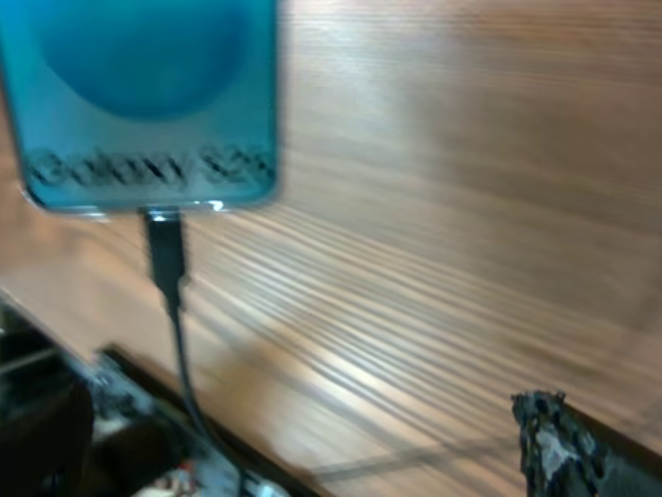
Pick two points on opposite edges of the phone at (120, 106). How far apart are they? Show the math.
Actual size ≈ 6.7 cm
Edge pixels: (7, 106), (277, 106)
Size in pixels = 277 − 7 = 270 px
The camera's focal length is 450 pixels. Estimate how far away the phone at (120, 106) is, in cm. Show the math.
Depth = focal length × actual size / size in pixels = 450 × 6.7 / 270 = 11.2 cm
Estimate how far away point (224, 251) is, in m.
0.376
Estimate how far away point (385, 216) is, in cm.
28.3
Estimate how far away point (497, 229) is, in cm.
24.5
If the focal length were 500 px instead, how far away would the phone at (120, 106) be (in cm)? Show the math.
Depth = focal length × actual size / size in pixels = 500 × 6.7 / 270 = 12.4 cm
